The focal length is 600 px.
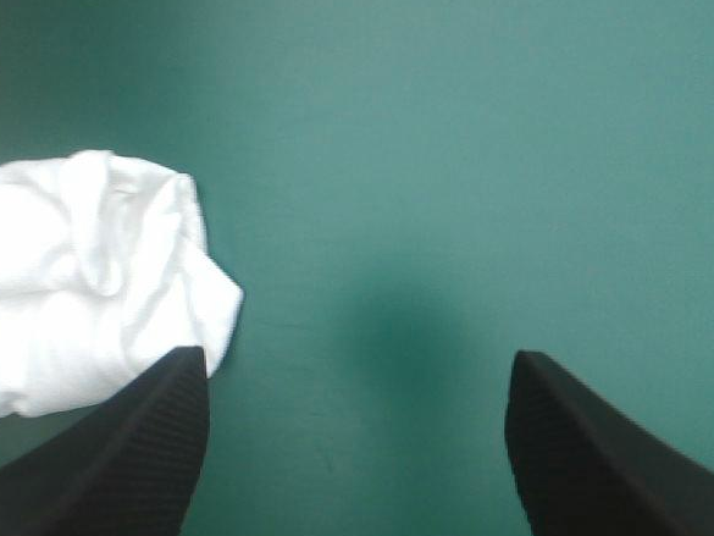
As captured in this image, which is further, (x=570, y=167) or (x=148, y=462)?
(x=570, y=167)

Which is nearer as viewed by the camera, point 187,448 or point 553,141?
point 187,448

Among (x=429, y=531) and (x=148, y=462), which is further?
(x=429, y=531)

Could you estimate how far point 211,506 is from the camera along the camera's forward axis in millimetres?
305

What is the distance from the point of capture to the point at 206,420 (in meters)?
0.12

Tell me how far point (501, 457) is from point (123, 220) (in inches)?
8.38

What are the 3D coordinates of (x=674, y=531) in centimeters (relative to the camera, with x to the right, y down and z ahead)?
(3.3, 2.8, 6.6)

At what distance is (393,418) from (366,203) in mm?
107

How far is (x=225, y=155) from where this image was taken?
0.31 m

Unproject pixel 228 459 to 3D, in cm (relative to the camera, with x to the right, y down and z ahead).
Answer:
(-6.3, 9.4, 30.5)

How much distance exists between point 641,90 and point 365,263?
6.34 inches

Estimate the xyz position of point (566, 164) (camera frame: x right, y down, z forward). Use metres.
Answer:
(0.104, -0.052, 0.299)

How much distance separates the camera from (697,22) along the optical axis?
11.73 inches

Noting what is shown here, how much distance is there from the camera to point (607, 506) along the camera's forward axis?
8.2 centimetres

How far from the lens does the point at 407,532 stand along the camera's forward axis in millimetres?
297

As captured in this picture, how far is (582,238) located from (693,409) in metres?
0.09

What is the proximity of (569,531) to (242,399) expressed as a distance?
0.23 m

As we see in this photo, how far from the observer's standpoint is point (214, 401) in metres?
0.31

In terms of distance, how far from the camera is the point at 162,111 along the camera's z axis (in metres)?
0.31

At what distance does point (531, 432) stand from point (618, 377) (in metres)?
0.21

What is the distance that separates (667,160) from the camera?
296mm
